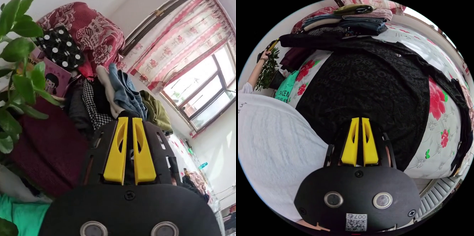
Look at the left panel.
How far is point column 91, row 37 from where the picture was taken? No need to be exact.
0.5 m
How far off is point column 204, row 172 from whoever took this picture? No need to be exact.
1.5 m
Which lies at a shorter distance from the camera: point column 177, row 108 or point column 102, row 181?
Point column 102, row 181
